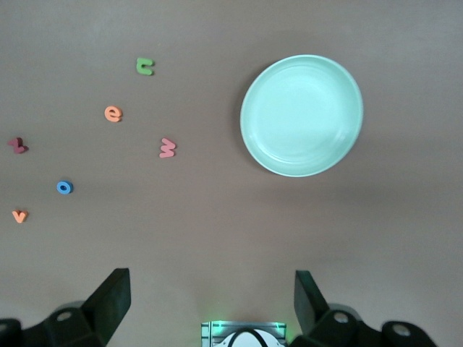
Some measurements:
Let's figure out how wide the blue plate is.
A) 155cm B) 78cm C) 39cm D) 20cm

D)

